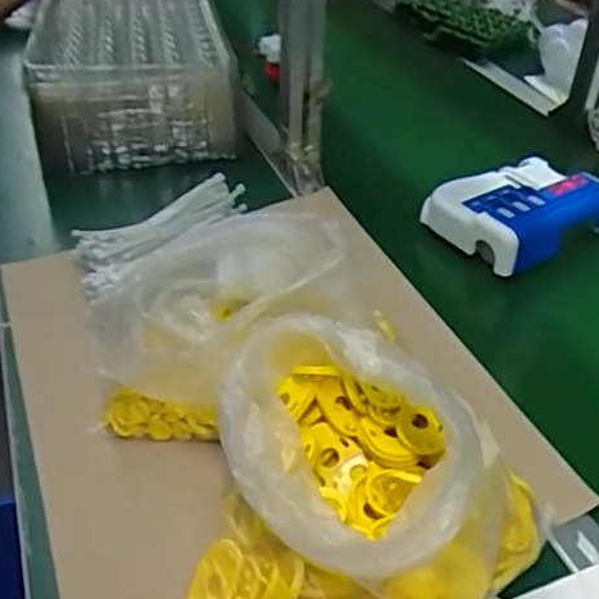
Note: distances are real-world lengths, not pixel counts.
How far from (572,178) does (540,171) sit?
0.042 meters

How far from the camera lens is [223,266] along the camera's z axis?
627 mm

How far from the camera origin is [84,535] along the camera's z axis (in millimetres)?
585

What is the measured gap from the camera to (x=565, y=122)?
1.061 metres

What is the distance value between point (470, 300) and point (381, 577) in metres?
0.467

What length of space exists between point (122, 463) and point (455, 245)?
416 mm

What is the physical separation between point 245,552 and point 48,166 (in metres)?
0.580

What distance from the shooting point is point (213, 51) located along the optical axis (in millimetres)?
860

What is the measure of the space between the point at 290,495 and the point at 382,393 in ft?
0.393

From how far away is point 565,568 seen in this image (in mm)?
505

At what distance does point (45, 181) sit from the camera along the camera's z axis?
892 millimetres

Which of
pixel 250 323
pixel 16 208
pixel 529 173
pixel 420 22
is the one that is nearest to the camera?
pixel 250 323

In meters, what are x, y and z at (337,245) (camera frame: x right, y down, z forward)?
(0.030, -0.042, 0.561)

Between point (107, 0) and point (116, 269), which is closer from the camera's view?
point (116, 269)

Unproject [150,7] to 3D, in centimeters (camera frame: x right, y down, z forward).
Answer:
(-21.0, -41.3, 102.2)

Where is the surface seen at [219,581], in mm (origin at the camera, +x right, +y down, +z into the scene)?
(-50, 178, 465)

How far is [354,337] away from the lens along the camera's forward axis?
52.1 centimetres

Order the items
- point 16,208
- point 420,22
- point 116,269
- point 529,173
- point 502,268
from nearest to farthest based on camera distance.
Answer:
point 116,269 → point 502,268 → point 529,173 → point 16,208 → point 420,22

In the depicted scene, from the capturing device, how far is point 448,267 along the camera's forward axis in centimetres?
82.8

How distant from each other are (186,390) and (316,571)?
176 millimetres

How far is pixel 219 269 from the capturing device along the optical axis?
2.060 feet

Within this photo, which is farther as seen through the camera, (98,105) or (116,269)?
(98,105)

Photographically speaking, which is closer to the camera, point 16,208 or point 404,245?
point 404,245
